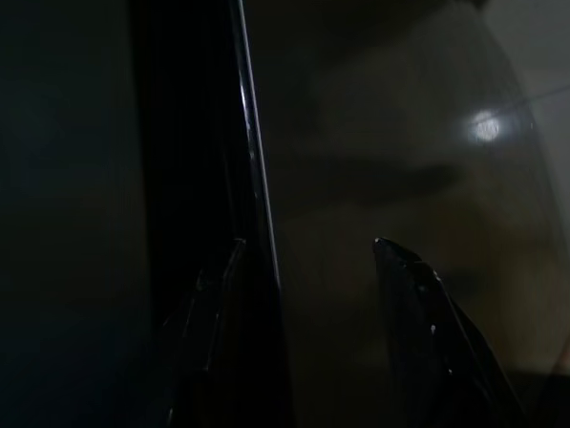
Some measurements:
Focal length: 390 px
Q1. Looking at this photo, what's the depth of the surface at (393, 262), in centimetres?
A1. The camera is 9.7 cm from the surface at (393, 262).

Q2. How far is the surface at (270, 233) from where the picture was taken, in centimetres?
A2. It's roughly 12.1 cm from the lens.

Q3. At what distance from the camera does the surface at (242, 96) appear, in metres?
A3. Somewhere near 0.122 m.

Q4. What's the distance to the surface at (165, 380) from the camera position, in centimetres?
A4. Estimated at 6.7 cm.

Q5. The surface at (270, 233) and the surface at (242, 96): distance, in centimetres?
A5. About 4.4 cm, straight-line.

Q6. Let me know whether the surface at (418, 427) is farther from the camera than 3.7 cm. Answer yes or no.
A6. Yes.

